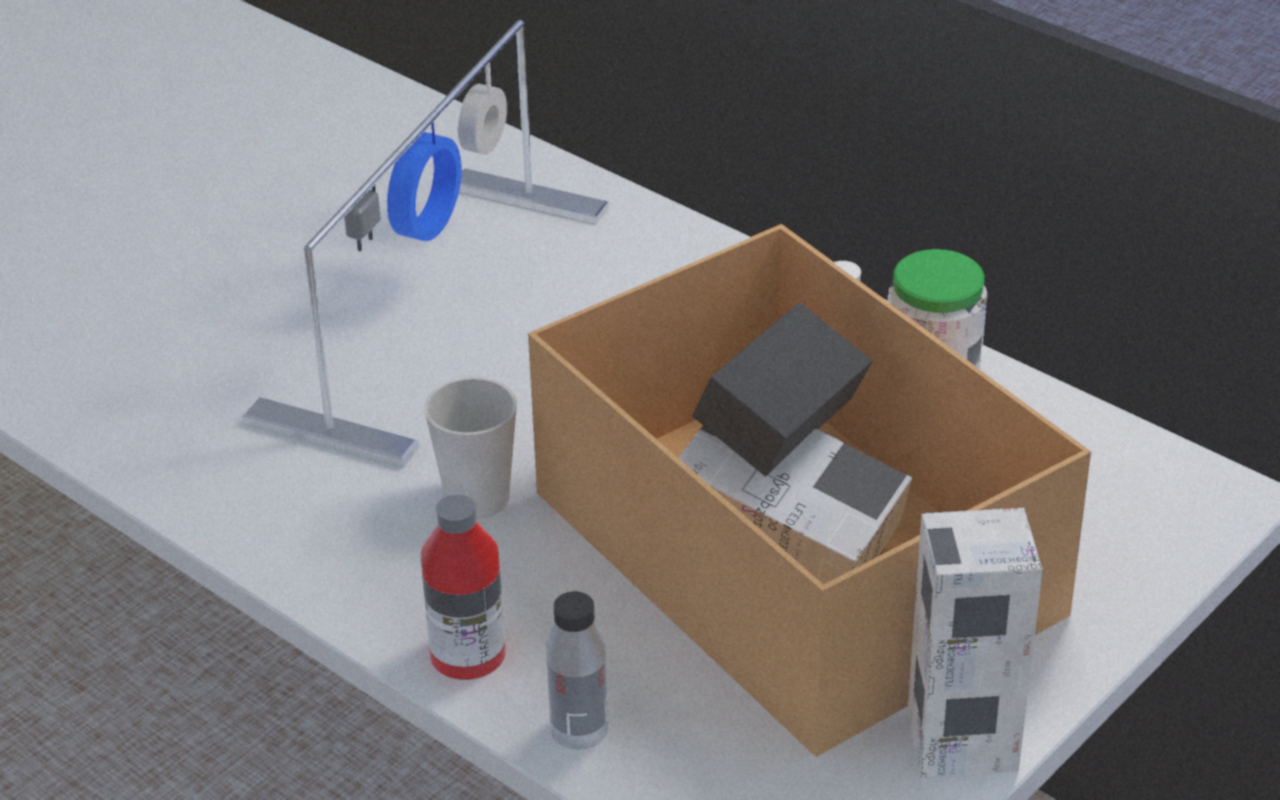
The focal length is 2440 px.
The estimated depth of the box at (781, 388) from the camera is 1.93 m.
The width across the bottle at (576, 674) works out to 0.04 m.
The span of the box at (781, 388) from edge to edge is 0.09 m.
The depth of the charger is 2.09 m.
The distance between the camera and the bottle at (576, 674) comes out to 1.80 m.
